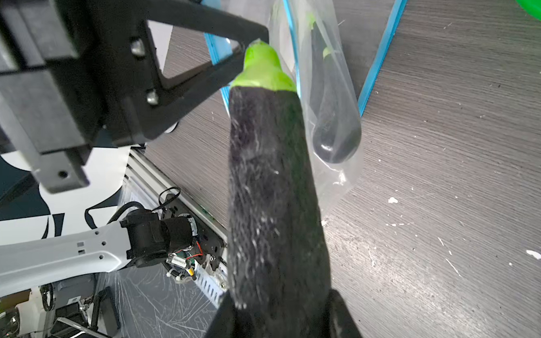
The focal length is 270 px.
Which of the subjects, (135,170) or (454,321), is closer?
(454,321)

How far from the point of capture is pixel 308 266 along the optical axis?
0.08 metres

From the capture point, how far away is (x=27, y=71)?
82 mm

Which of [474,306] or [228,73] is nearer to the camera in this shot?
[228,73]

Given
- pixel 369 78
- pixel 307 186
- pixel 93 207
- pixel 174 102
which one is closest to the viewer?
pixel 307 186

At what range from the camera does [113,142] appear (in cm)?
13.0

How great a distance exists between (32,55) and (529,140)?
366mm

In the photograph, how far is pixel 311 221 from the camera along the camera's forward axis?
0.08m

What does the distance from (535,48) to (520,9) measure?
0.04m

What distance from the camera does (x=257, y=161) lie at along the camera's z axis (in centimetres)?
8.5

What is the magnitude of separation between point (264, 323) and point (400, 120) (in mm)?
317

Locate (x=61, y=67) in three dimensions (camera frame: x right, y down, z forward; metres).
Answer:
(-0.067, -0.031, 0.089)

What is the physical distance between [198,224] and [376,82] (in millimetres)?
427

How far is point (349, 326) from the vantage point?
0.07 meters

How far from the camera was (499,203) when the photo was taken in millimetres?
269

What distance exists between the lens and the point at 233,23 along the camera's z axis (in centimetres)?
12.7

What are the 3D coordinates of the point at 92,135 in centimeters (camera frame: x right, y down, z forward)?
(-6.8, -1.3, 10.8)

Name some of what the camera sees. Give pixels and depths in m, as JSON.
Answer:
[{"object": "eggplant", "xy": [268, 176], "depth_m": 0.083}]
